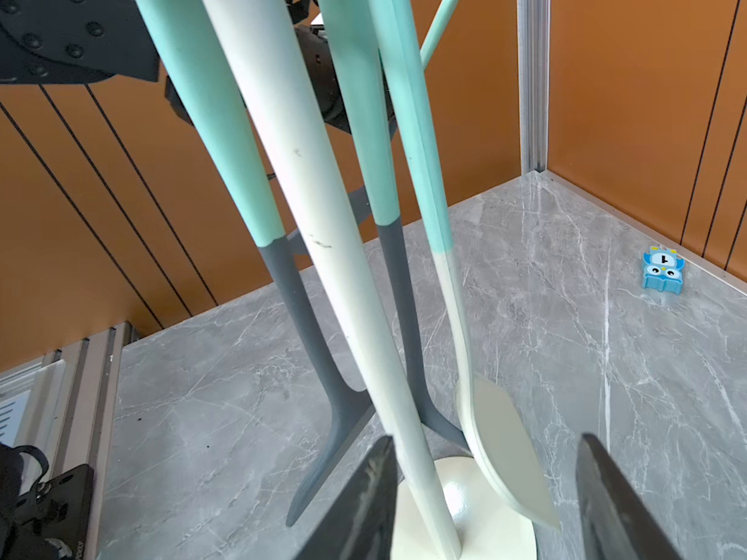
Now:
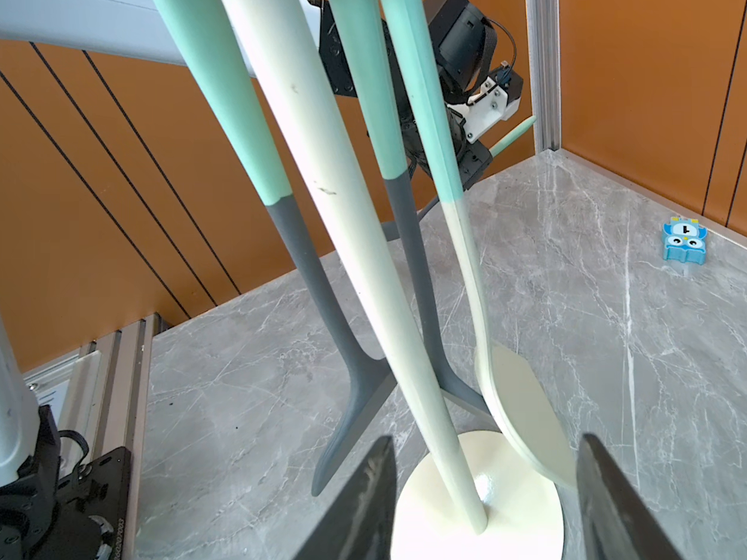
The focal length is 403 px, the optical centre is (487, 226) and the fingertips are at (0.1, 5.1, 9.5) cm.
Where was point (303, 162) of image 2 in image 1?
[301, 218]
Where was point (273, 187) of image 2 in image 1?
[266, 229]
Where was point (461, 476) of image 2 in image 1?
[436, 504]
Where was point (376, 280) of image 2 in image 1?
[365, 326]
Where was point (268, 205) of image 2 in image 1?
[260, 247]
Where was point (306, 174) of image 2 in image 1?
[303, 229]
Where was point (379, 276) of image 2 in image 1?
[368, 322]
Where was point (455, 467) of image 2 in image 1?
[431, 495]
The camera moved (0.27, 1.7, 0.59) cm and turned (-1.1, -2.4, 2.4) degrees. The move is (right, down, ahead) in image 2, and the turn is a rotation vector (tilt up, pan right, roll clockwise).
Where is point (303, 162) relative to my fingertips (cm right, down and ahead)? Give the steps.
Same point in image 1: (301, 218)
Lens distortion: small, but non-square pixels can throw off triangulation
Depth by eye ~ 13.0 cm
Right of the camera ~ -5.9 cm
Down from the camera ~ -1.9 cm
From the fingertips = (right, down, depth) - fingertips = (-5.9, -1.9, 13.0) - (0.1, 5.1, 9.5) = (-6.0, -7.0, 3.5) cm
Would the fingertips close on that exact spot? no
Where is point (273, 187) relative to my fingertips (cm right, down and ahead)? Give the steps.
Same point in image 1: (266, 229)
Lens distortion: small
With the camera's turn undone = (266, 229) rotated by (1.1, 2.4, -2.4) degrees = (288, 230)
Disparity in y = 230 - 187 = 43 px
Pixels from centre = 230 - 226 = 4 px
Depth = (focal length * move down - pixels from centre * move ahead) / disparity = (403 * 1.7 - 4 * 0.59) / 43 = (685.1 - 2.36) / 43 = 682.74 / 43 = 15.9 cm
Right of the camera = (x - centre x) * depth / focal length = (273 - 487) * 15.9 / 403 = -8.4 cm
Down from the camera = (y - centre y) * depth / focal length = (187 - 226) * 15.9 / 403 = -1.5 cm
From the fingertips = (right, down, depth) - fingertips = (-8.4, -1.5, 15.9) - (0.1, 5.1, 9.5) = (-8.5, -6.6, 6.4) cm
Would the fingertips close on that exact spot? no
